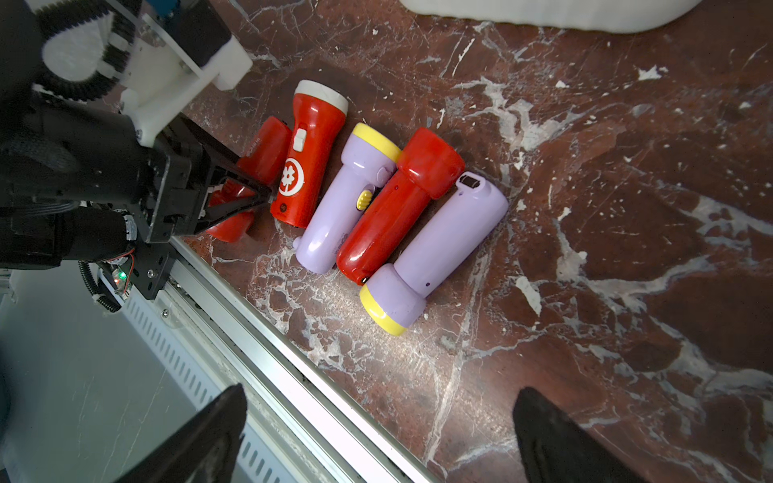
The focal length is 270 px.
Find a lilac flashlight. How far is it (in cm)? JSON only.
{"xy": [393, 294], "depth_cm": 19.2}
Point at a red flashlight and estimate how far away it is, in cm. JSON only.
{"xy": [430, 166], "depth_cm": 19.1}
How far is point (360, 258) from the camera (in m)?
0.214
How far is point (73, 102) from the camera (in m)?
0.162
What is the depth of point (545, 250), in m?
0.197
